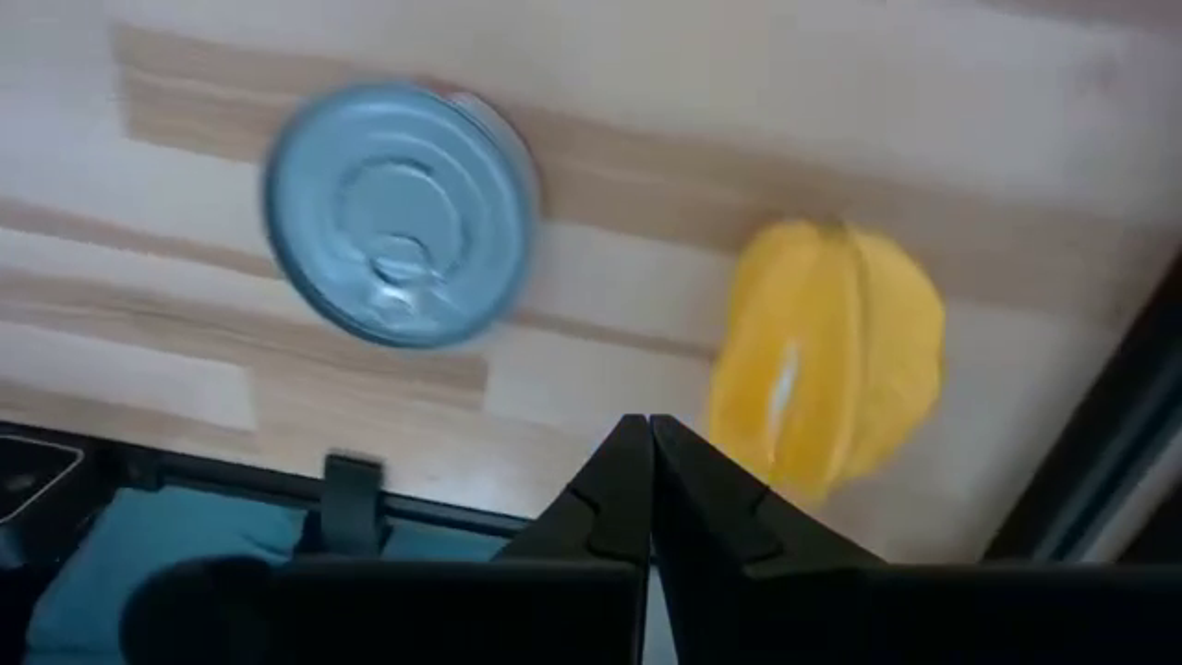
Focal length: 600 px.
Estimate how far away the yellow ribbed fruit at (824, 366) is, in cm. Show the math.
True size ≈ 6.3 cm
Endpoints: (723, 346), (940, 389)
Apparent size = sqrt((940 - 723)^2 + (389 - 346)^2) = 221 px
Distance from the camera = focal length * true size / apparent size = 600 * 6.3 / 221 = 17.1 cm
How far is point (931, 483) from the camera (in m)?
0.252
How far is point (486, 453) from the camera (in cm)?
26.3
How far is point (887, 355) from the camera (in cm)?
16.6
